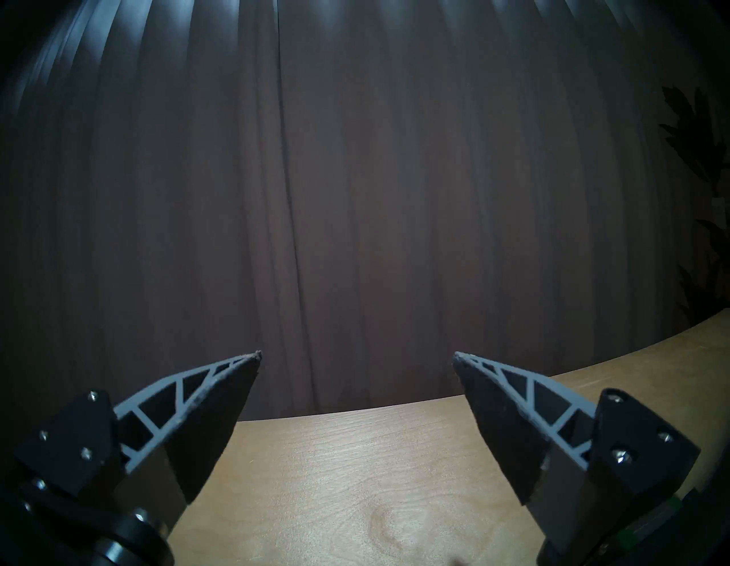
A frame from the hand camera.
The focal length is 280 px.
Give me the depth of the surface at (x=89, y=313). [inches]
33.7 in.
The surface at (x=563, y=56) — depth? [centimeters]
84.9 cm.
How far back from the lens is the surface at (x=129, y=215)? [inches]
33.1 in.
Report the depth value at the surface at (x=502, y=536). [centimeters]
16.2 cm.
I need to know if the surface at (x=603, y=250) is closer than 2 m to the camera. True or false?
True.
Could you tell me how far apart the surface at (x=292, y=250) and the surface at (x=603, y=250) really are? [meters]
1.124 m.
